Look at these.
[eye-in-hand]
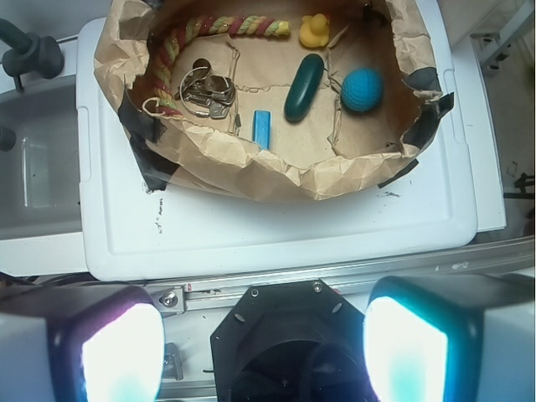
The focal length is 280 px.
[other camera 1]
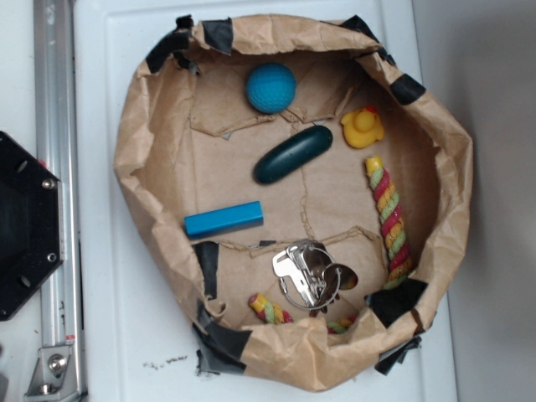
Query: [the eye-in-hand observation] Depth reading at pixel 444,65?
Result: 28.9 cm.
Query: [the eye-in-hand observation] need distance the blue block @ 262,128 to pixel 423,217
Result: 19.6 cm.
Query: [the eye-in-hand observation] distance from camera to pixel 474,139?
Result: 28.9 cm.
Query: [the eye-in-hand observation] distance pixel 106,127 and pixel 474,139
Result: 40.5 cm.
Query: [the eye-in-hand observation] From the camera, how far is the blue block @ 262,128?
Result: 28.0 cm.
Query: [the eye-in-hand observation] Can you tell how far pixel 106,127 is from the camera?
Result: 29.2 cm.
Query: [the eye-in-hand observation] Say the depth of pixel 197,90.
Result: 28.7 cm.
